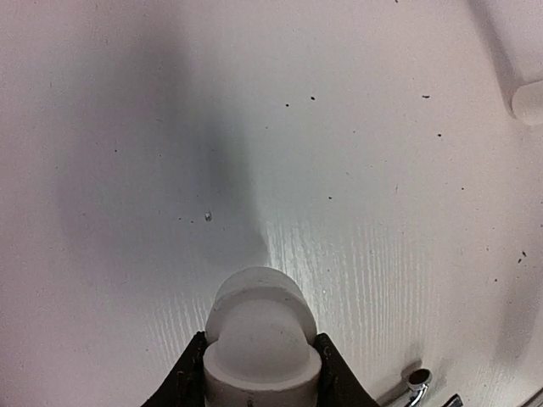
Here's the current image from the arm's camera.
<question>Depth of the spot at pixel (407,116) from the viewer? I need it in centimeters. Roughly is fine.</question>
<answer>16 centimeters</answer>
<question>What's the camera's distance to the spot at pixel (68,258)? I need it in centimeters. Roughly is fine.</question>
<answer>14 centimeters</answer>
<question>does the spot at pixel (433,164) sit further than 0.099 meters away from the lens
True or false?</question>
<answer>true</answer>
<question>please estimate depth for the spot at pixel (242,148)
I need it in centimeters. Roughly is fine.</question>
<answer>15 centimeters</answer>
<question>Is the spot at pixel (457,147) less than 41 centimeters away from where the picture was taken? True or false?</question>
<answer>true</answer>
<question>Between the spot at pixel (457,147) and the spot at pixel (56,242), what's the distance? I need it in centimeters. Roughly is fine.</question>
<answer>26 centimeters</answer>
